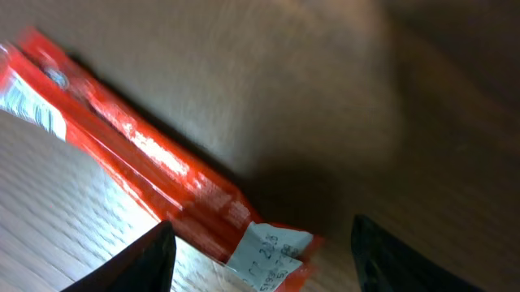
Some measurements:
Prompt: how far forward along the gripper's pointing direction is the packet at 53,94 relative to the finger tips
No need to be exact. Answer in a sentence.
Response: The axial distance from the jaws to the packet at 53,94 is 4 centimeters.

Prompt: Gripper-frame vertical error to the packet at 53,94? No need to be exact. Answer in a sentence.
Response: The up/down offset of the packet at 53,94 from the tool axis, in the end effector's frame, is 4 centimeters up.

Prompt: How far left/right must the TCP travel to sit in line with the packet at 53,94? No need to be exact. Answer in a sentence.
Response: The horizontal offset in the image from the tool tip to the packet at 53,94 is 9 centimeters to the left.

